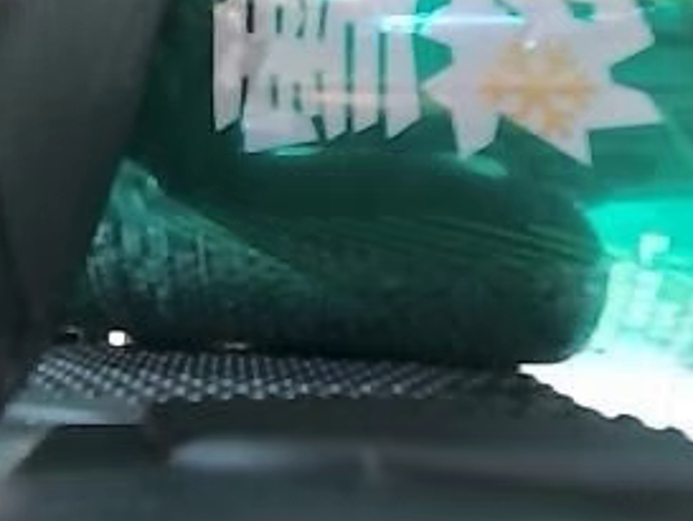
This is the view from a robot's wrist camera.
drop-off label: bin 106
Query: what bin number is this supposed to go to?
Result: it should go to bin 106.
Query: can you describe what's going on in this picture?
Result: it's a blurry close-up of something shiny and green, with white lettering and a yellowish snowflake on a white spiky shape. below that is a dark, rounded green shape next to a bumpy textured strip. dark, out-of-focus parts fill the left side and the bottom, and it's very bright on the right.
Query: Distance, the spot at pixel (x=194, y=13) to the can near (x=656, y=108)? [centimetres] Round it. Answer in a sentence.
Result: From the spot at pixel (x=194, y=13) to the can near (x=656, y=108) it is 5cm.
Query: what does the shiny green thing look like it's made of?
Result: it looks like glossy, see-through green plastic or glass, though it's hard to be certain.
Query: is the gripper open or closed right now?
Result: i can't tell for sure, since the view is too close and blurry to show both jaws clearly.
